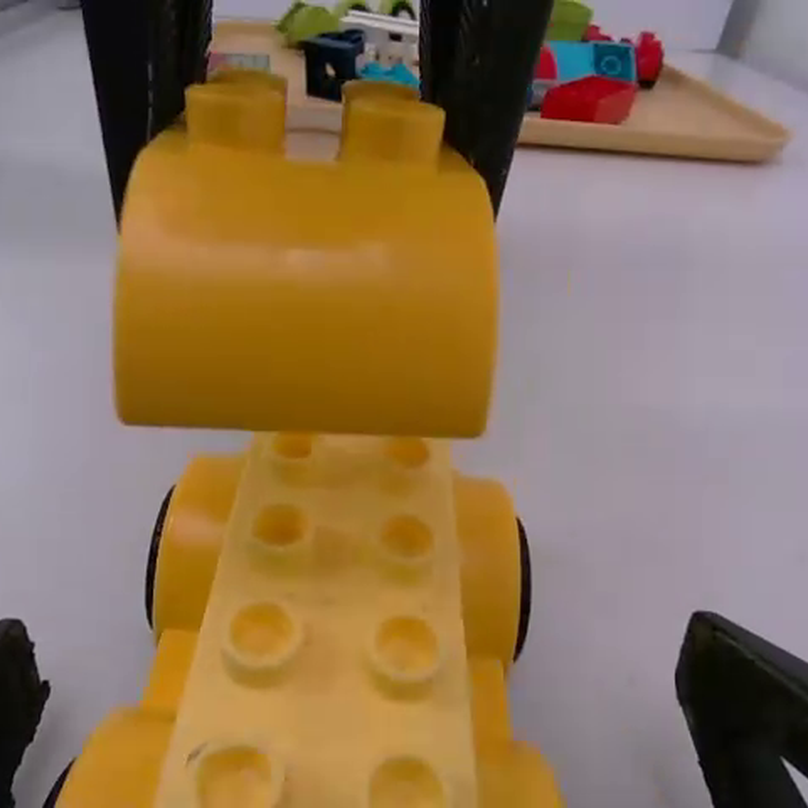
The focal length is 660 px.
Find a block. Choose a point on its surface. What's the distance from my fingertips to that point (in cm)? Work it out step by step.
Where the fingertips would meet: at (358, 653), depth ≈ 9.5 cm
Block: at (327, 694), depth ≈ 6.4 cm
Ahead = object depth − fingertip depth = 6.4 − 9.5 = -3.1 cm
Right of the fingertips ≈ -0.3 cm
Down from the fingertips ≈ -0.7 cm
Distance = √(ahead² + right² + down²) = √((-3.1)² + (-0.3)² + (-0.7)²) = 3.2 cm
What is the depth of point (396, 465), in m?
0.090
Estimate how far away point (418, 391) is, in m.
0.062
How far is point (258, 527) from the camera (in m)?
0.081
